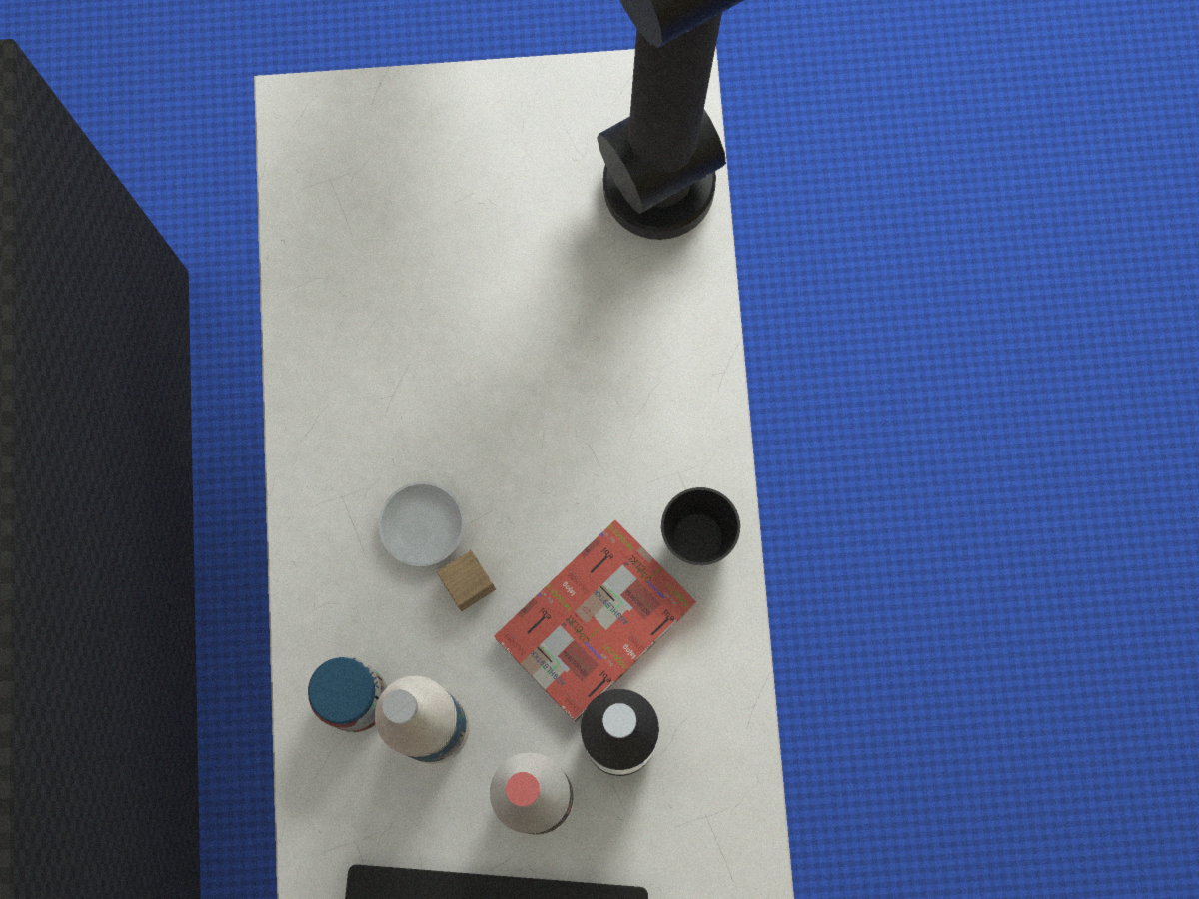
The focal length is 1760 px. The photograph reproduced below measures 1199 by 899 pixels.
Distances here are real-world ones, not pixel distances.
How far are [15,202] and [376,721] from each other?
2.326ft

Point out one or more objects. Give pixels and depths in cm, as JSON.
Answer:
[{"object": "bottle", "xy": [531, 794], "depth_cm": 156.7}, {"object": "block", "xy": [466, 580], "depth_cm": 186.9}]

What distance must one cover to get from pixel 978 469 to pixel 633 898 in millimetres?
1066

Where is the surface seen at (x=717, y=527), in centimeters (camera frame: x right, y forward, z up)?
(12.9, 191.9, -8.6)

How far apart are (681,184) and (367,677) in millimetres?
618

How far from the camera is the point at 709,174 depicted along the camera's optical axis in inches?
75.51

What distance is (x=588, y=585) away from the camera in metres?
1.89

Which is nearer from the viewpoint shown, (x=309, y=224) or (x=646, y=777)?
(x=646, y=777)

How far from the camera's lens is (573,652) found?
1870 millimetres

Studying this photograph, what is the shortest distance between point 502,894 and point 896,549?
1005 mm

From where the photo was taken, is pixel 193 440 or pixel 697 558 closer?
pixel 697 558

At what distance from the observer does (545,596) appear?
74.16 inches

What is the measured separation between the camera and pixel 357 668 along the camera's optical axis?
1.79 m

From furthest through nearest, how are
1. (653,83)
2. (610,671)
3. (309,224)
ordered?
(309,224), (610,671), (653,83)

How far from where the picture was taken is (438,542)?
1.92 m

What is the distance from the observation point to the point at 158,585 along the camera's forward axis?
7.887ft

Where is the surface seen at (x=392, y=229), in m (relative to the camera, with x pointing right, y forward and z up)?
(-0.236, 2.004, 0.251)

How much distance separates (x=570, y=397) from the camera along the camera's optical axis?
6.425ft
